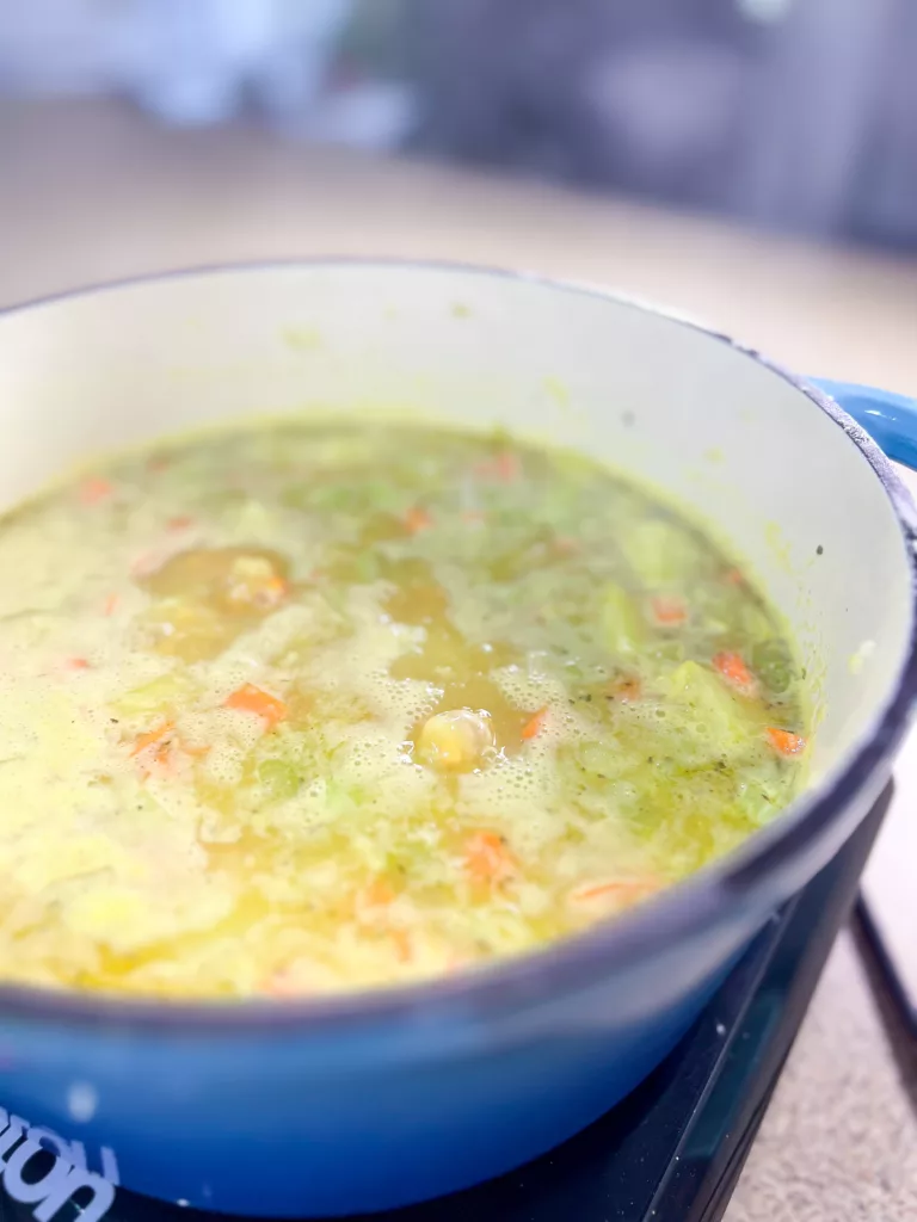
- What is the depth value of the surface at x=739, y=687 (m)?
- ~0.384 m
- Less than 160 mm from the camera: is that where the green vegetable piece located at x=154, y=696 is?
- no
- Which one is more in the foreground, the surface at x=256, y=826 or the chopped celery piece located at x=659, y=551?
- the surface at x=256, y=826
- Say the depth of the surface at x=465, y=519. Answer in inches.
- ~17.7 in
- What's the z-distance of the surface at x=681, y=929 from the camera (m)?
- ~0.252 m
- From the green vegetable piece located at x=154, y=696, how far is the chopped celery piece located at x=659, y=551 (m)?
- ~0.136 m
